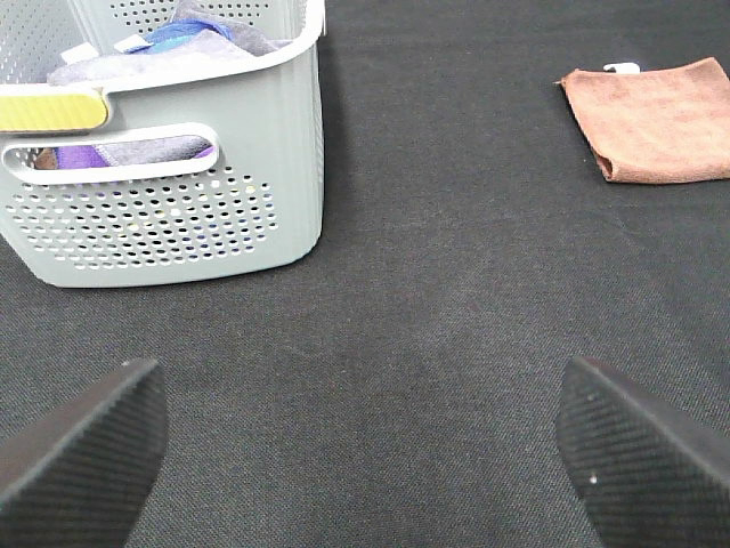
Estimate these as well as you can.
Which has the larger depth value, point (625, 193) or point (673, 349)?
point (625, 193)
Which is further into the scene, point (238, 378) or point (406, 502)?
point (238, 378)
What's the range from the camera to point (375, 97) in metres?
approx. 0.574 m
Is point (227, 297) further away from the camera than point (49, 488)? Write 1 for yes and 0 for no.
1
